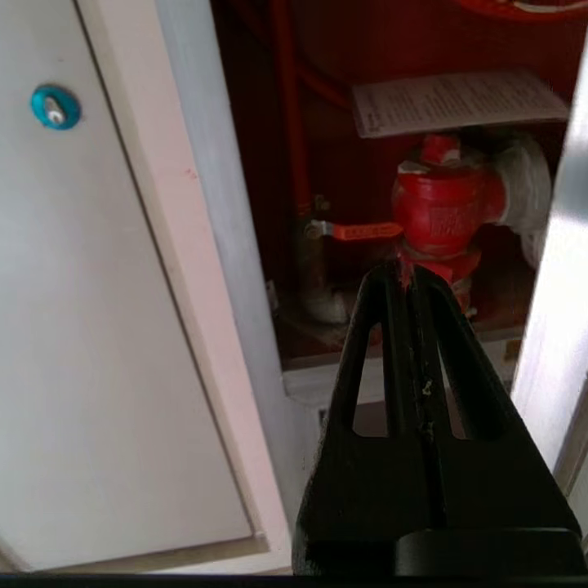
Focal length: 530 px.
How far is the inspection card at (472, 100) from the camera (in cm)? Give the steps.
Real size ≈ 20.2 cm
Endpoints: (352, 111), (554, 93)
Size in pixels = sqrt((554 - 352)^2 + (111 - 93)^2) = 203 px
Distance = focal length * real size / size in pixels = 530 * 20.2 / 203 = 52.7 cm
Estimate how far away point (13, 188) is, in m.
0.66
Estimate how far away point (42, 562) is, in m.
1.17
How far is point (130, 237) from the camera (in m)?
0.73
